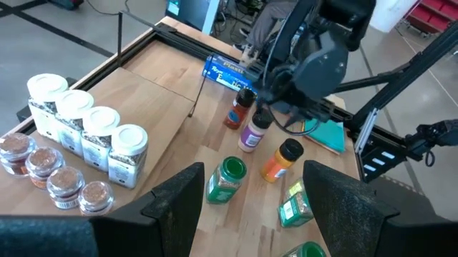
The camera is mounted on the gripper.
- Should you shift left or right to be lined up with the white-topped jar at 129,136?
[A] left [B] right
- [A] left
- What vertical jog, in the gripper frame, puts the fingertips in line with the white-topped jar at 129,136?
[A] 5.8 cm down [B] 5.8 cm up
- [A] 5.8 cm down
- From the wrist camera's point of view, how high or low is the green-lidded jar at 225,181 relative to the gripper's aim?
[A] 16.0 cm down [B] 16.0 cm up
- [A] 16.0 cm down
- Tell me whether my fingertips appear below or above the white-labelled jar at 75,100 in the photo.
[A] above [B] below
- [B] below
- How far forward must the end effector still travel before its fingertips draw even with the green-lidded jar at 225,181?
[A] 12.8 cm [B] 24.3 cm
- [B] 24.3 cm
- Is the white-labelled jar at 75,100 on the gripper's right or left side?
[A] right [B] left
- [B] left
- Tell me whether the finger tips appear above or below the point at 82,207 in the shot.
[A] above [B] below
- [A] above
